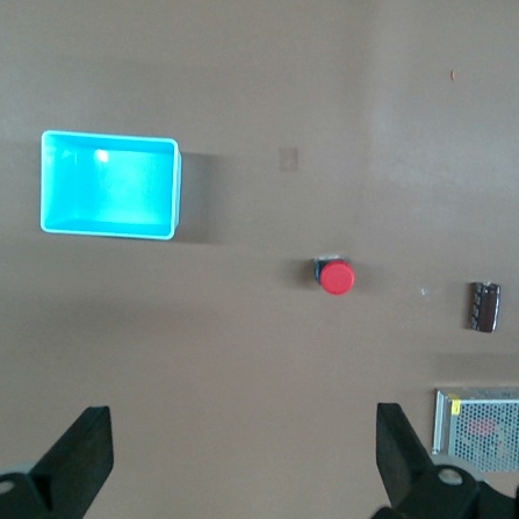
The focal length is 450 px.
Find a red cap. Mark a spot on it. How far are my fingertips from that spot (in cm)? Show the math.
Where the fingertips would meet: pixel (247, 415), depth ≈ 16.4 cm
Red cap: pixel (337, 278), depth ≈ 50.5 cm
Ahead = object depth - fingertip depth = 50.5 - 16.4 = 34.1 cm
Right of the fingertips ≈ 8.0 cm
Down from the fingertips ≈ -2.6 cm
Distance = sqrt(ahead^2 + right^2 + down^2) = sqrt(34.1^2 + 8.0^2 + (-2.6)^2) = 35.1 cm
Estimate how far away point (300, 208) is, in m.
0.568
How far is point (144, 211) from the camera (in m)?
0.557
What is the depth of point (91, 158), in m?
0.545
